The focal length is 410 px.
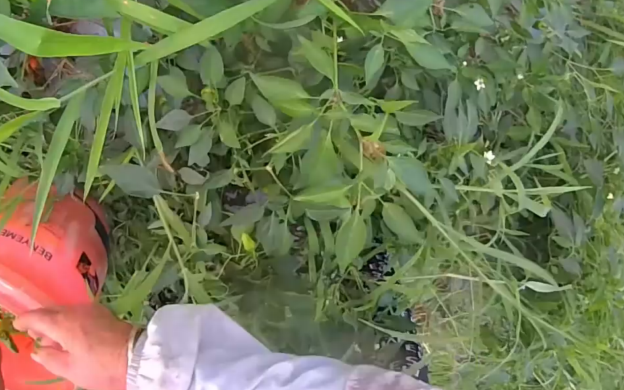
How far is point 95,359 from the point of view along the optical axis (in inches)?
10.47

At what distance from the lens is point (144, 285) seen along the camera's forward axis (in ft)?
1.145

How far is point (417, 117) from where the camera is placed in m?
0.405

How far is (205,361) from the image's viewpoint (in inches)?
11.31

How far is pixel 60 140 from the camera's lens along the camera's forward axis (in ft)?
0.849

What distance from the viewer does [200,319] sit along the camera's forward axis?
31.7 centimetres

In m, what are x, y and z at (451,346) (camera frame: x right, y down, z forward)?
(0.445, 0.489, 1.178)

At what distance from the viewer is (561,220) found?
58.9 centimetres

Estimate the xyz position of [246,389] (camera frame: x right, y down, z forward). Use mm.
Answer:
(-47, 150, 282)

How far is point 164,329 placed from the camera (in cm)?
29.1

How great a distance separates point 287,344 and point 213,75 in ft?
1.193

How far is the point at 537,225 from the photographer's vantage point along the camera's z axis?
31.44 inches

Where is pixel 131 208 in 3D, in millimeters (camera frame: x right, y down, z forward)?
(-333, 30, 702)
